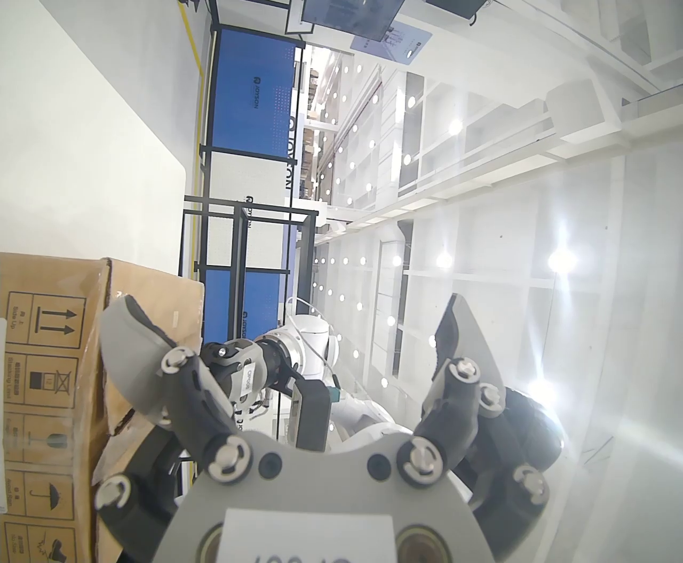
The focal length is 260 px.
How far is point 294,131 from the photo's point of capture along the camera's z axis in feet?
9.955

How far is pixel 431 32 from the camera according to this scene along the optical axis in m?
2.507

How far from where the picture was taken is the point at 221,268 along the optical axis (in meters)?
3.155

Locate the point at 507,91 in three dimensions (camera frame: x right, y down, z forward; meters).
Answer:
(2.427, -2.609, 3.213)

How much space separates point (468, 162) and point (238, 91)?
3.977 meters

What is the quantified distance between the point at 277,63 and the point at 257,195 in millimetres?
1550

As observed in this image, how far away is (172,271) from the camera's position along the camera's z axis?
0.746 meters

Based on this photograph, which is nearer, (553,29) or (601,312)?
(553,29)

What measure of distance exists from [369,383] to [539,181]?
5.400 metres

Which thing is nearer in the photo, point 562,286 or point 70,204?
point 70,204

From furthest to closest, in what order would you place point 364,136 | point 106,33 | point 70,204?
point 364,136 → point 106,33 → point 70,204

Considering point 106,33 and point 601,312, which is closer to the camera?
point 106,33

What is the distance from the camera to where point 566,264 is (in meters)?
3.494

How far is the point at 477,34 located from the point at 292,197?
8.776ft

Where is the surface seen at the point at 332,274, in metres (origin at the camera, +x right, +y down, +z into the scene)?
(0.176, -0.347, 7.842)

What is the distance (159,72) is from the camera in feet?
5.638

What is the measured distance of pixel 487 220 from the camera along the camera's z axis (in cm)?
447.4

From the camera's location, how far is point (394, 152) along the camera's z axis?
570.3cm

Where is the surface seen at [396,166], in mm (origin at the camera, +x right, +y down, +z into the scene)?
(1608, -2769, 5826)

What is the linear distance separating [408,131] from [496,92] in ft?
7.942

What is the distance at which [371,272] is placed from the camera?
6806 millimetres

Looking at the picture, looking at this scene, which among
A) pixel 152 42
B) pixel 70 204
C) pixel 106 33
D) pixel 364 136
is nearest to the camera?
pixel 70 204

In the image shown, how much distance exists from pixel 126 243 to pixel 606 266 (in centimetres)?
490.4
